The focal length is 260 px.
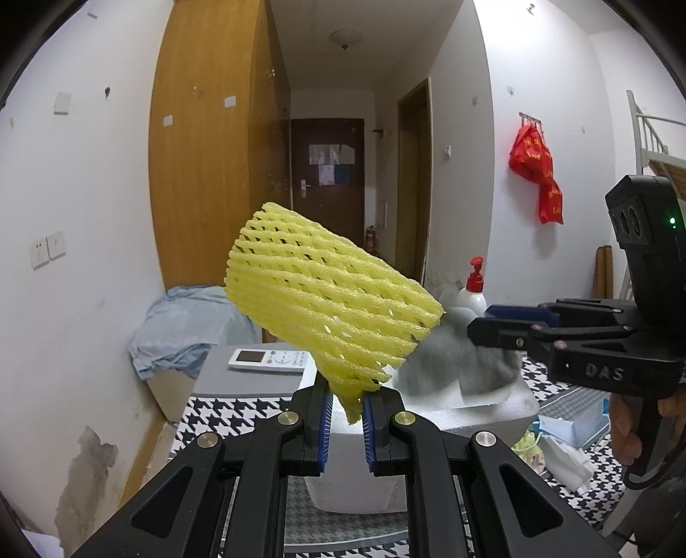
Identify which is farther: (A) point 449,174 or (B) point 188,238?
(A) point 449,174

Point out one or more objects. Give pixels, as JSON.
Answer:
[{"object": "yellow foam net", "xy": [326, 300]}]

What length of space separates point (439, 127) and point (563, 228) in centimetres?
116.7

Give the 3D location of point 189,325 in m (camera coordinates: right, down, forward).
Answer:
(-0.685, 0.118, 1.016)

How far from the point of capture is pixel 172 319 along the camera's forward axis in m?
1.053

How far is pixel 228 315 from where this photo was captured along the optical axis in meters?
1.107

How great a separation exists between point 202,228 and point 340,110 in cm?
305.2

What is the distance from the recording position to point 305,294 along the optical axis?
3.98 inches

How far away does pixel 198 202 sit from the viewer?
113.3cm

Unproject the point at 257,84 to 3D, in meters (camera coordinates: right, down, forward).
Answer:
(-0.480, -1.163, 1.024)

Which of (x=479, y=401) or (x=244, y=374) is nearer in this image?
(x=479, y=401)

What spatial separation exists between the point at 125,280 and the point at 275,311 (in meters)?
1.267

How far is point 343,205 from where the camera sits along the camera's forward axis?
3.656 metres

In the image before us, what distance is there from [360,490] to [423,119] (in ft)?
8.428

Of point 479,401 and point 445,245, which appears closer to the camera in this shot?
point 479,401

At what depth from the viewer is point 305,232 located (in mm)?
119

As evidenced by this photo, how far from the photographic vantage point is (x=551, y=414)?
0.296m

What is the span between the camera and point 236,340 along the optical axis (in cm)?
109.9
